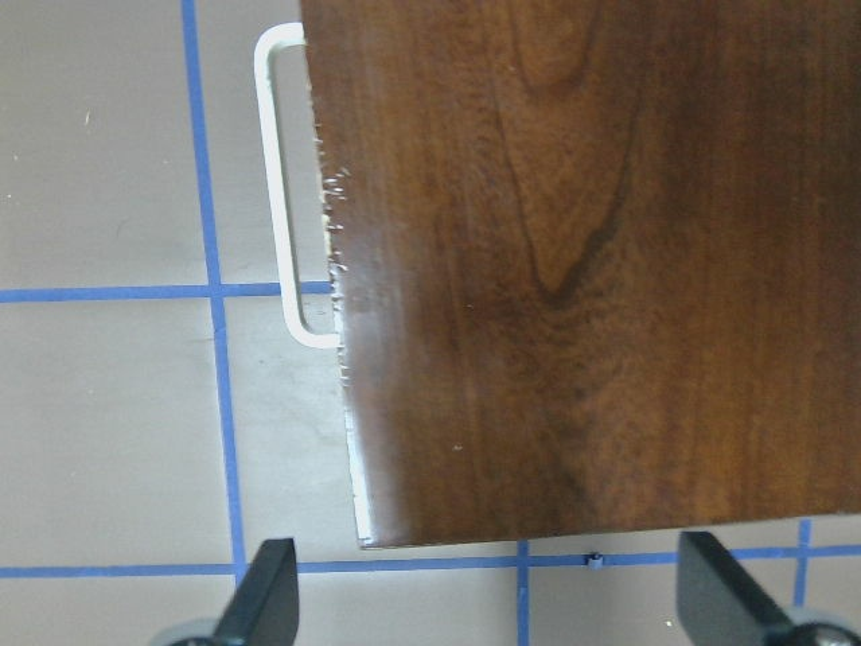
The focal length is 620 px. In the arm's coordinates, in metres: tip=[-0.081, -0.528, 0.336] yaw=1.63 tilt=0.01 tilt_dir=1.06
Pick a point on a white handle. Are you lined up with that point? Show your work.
White handle: at (283, 37)
Where the gripper would land: (458, 411)
Offset right in the image ≈ -0.085 m
Offset up in the image ≈ 0.186 m
Image right, in the arm's axes = (cos(yaw), sin(yaw)) = (cos(1.63), sin(1.63)) = (-0.059, 0.998)
Image up, in the arm's axes = (-sin(yaw), cos(yaw)) = (-0.998, -0.059)
Move = offset right * image right + offset up * image up = -0.085 * (-0.059, 0.998) + 0.186 * (-0.998, -0.059) = (-0.181, -0.096) m
Goal = tip + move = (-0.081, -0.528) + (-0.181, -0.096) = (-0.262, -0.624) m
Length of the move = sqrt((-0.181)^2 + (-0.096)^2) = 0.205 m
Lined up (within 0.02 m)? 0.205 >= 0.02, so no
